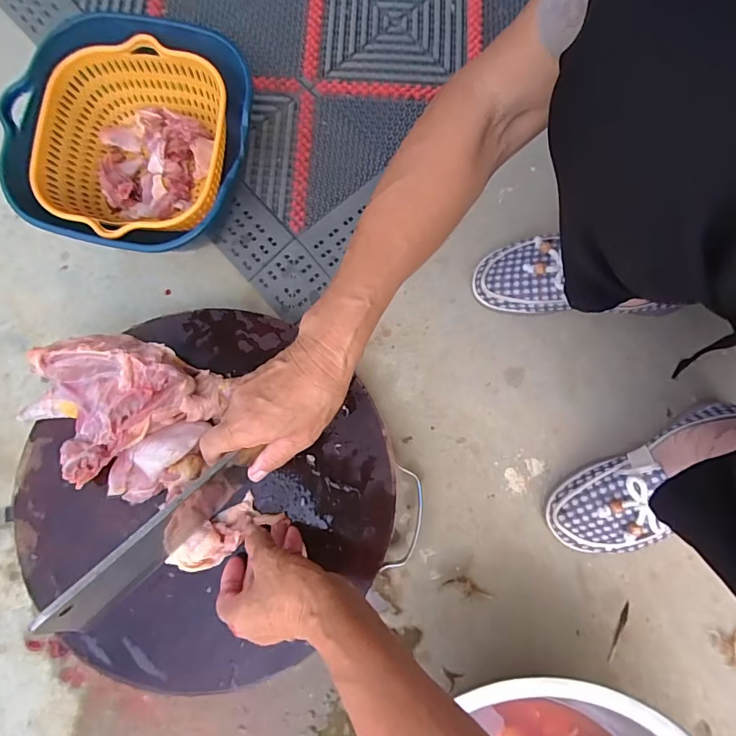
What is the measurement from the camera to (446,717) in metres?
0.243

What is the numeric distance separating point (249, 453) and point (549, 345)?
14.28 inches

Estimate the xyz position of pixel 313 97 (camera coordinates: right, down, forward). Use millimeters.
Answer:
(-69, -341, 563)

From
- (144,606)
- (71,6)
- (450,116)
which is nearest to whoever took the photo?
(450,116)

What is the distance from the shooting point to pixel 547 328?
0.523 m

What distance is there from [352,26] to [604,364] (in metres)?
0.543

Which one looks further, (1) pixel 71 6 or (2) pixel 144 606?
(1) pixel 71 6

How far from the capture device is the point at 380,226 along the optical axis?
0.330 m

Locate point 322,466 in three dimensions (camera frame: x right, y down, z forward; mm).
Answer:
(-46, 99, 450)

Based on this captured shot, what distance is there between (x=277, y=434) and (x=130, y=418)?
0.556ft

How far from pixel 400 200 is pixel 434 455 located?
284mm

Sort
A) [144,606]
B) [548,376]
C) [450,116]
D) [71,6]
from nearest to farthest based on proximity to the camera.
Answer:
[450,116]
[144,606]
[548,376]
[71,6]

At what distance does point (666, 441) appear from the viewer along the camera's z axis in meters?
0.454

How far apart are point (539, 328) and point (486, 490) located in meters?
0.197

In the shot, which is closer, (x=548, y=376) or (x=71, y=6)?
(x=548, y=376)

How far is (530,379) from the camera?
0.518 meters

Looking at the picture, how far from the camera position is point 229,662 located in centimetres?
41.3

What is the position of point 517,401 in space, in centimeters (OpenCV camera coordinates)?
(17.1, 3.9, 51.3)

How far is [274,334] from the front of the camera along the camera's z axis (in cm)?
47.9

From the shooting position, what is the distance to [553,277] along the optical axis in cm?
48.5

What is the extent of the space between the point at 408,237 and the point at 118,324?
14.70 inches

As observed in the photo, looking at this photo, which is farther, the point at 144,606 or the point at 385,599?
the point at 385,599

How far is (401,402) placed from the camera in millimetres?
507
